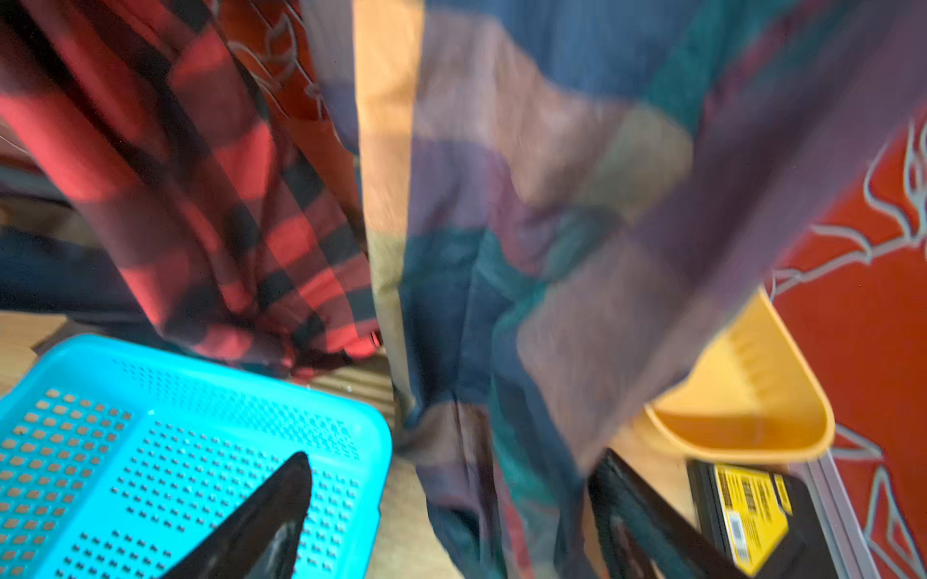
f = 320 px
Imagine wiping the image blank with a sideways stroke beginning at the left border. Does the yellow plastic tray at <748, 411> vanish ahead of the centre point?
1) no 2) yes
1
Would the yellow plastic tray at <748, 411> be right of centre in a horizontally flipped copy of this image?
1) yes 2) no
2
